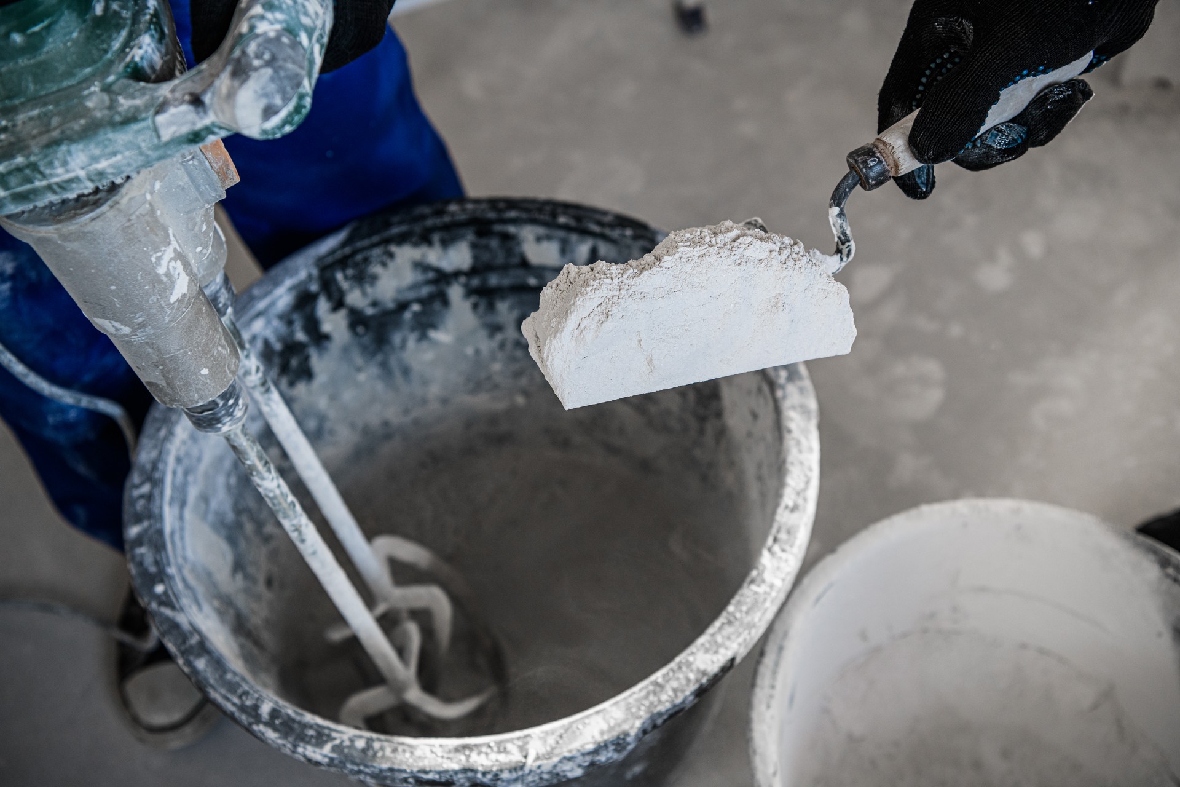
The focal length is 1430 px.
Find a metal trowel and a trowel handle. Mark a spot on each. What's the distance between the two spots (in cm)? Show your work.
Metal trowel: pixel (720, 289), depth ≈ 66.8 cm
Trowel handle: pixel (898, 134), depth ≈ 67.2 cm
Difference in the image plane ≈ 11.1 cm
Depth difference = 67.2 − 66.8 = 0.4 cm
Total distance = √(difference in the image plane² + depth difference²) = √(11.1² + 0.4²) = 11.1 cm
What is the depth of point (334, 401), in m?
0.919
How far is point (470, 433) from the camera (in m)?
0.978
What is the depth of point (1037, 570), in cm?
78.2
